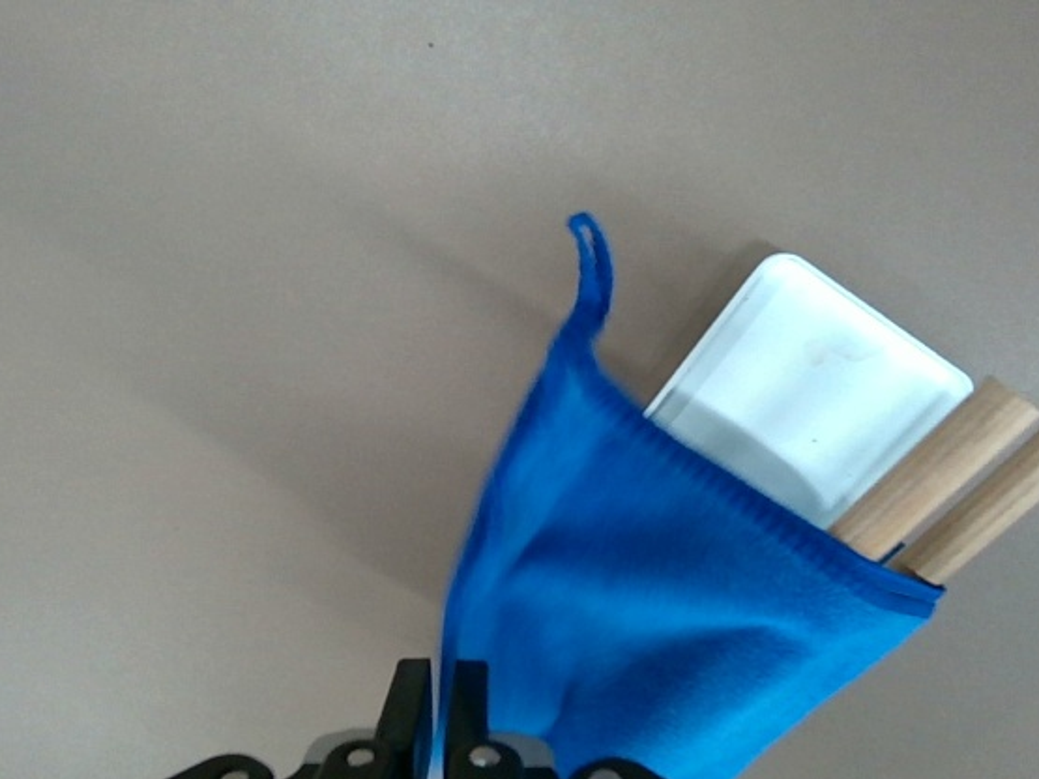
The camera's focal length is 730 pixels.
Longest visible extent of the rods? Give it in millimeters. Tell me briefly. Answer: It comes to about 55 mm.
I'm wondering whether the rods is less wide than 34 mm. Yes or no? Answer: yes
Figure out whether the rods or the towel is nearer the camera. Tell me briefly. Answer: The rods is nearer.
